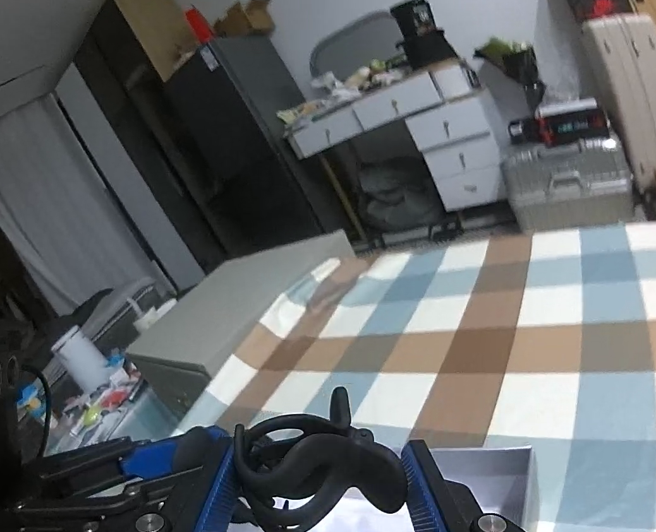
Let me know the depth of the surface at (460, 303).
0.41 m
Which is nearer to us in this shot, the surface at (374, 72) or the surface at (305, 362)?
the surface at (305, 362)
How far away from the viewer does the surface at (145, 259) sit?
3.21 m
